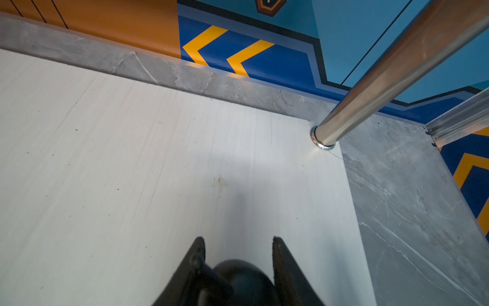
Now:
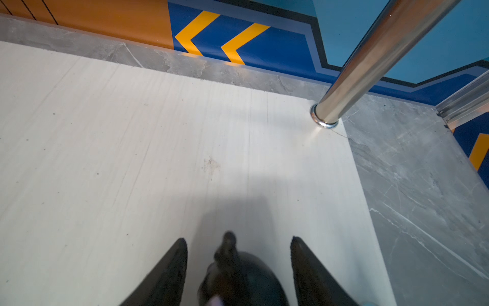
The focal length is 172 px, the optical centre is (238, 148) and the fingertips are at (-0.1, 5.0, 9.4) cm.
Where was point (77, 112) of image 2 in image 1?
[97, 128]
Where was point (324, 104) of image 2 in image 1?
[323, 128]
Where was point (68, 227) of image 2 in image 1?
[92, 238]
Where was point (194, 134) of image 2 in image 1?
[205, 153]
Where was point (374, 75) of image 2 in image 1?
[372, 107]
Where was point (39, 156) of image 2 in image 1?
[65, 171]
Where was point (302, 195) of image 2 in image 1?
[300, 213]
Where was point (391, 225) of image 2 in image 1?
[379, 239]
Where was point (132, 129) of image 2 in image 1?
[148, 147]
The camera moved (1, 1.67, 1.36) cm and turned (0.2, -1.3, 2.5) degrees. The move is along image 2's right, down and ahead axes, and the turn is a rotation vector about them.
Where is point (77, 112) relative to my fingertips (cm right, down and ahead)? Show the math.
Match in image 1: (97, 128)
Lens distortion: small
With the camera's turn undone = (97, 128) rotated by (-0.2, 1.3, -2.5) degrees = (103, 135)
Shift in x = 103 − 77 = 26 px
Pixels from centre = 103 − 238 = -135 px
Depth = (focal length × move right − pixels from centre × move ahead) / shift = (172 × 1 − (-135) × 1.36) / 26 = (172 − (-183.6)) / 26 = 355.6 / 26 = 13.7 cm
Right of the camera ≈ -12.9 cm
Down from the camera ≈ -2.7 cm
Offset = (right, down, depth) − fingertips = (-12.9, -2.7, 13.7) − (-0.1, 5.0, 9.4) = (-12.8, -7.7, 4.3) cm
Between the fingers? no
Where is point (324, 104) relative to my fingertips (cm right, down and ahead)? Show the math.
Match in image 1: (323, 128)
Lens distortion: small, but non-square pixels can throw off triangulation
Depth by eye ≈ 16.6 cm
Right of the camera ≈ 8.3 cm
Down from the camera ≈ -3.9 cm
Offset = (right, down, depth) − fingertips = (8.3, -3.9, 16.6) − (-0.1, 5.0, 9.4) = (8.4, -8.9, 7.2) cm
Between the fingers? no
